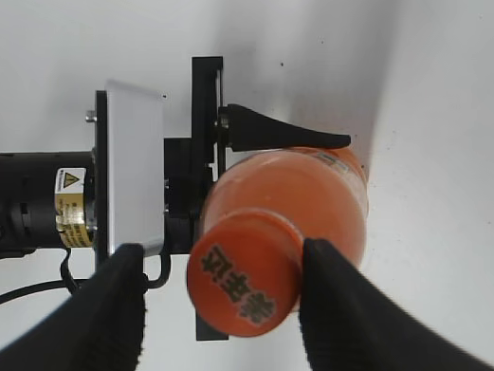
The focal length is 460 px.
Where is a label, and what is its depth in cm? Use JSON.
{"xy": [70, 224], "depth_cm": 24.4}
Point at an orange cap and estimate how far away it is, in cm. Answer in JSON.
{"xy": [246, 262], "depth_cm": 11.4}
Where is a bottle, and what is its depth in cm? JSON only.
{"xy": [281, 197], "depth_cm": 14.6}
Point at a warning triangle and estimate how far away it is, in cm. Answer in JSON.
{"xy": [70, 178], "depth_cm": 24.3}
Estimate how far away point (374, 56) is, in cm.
31.6
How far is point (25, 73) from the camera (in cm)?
40.1
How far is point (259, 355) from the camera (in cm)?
36.7
